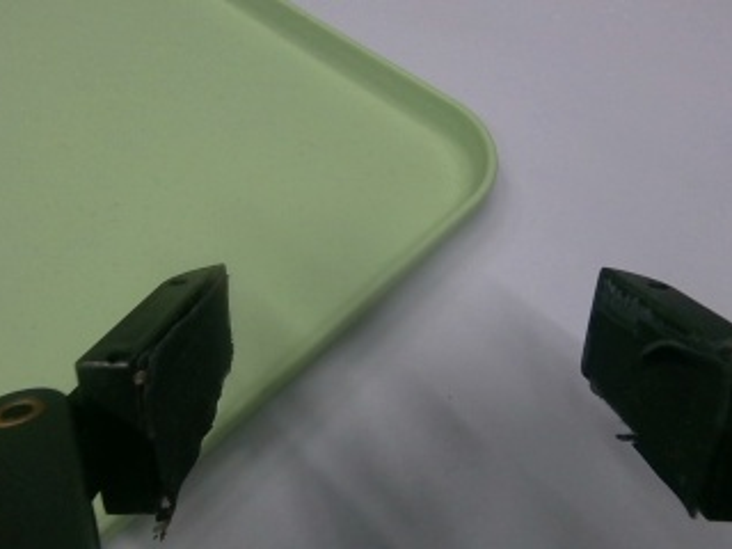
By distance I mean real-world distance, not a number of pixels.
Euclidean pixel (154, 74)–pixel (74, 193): 6.5 cm
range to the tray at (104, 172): 16.7 cm
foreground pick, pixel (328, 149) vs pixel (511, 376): pixel (511, 376)
